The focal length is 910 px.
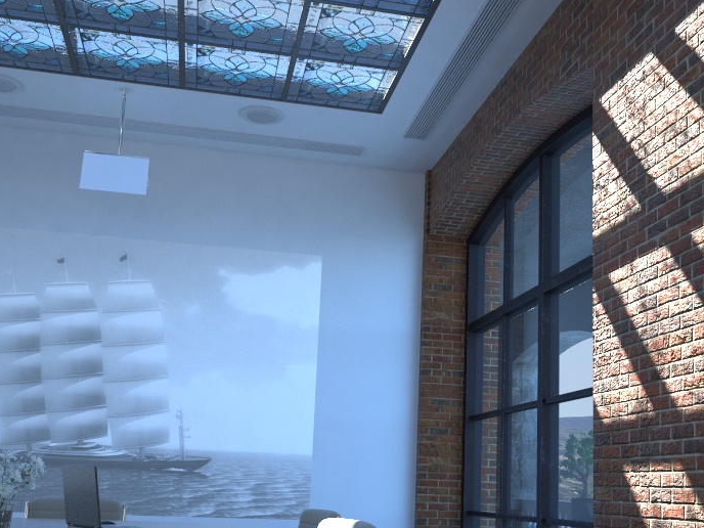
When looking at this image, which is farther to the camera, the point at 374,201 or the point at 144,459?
the point at 374,201

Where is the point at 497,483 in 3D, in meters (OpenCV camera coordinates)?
(1.19, 1.79, 7.24)

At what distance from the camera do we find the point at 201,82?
7038 mm

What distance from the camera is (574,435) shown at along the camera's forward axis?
586 cm

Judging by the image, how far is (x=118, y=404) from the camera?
25.2ft

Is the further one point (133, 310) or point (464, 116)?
point (133, 310)

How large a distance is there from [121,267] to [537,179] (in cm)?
362

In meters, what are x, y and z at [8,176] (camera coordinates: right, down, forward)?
(-2.93, -0.74, 7.99)

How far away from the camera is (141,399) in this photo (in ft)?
25.4

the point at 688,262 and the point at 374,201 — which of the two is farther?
the point at 374,201

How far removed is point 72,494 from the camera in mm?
3993

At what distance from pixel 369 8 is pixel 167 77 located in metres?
1.89

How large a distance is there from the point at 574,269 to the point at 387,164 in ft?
9.59

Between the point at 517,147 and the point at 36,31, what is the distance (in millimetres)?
3484

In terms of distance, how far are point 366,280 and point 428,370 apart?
100cm

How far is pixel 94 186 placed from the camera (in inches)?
266

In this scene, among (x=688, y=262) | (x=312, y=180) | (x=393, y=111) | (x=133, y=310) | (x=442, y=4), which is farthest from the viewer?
(x=312, y=180)

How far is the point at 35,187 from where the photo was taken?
800 cm

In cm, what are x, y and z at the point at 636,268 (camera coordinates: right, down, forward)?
(134, 2, 420)

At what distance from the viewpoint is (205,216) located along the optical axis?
8.20 m

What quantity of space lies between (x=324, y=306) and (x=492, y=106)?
96.2 inches

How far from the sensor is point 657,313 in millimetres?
3964

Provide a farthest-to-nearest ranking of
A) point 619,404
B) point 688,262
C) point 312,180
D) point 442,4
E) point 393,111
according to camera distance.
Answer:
point 312,180
point 393,111
point 442,4
point 619,404
point 688,262
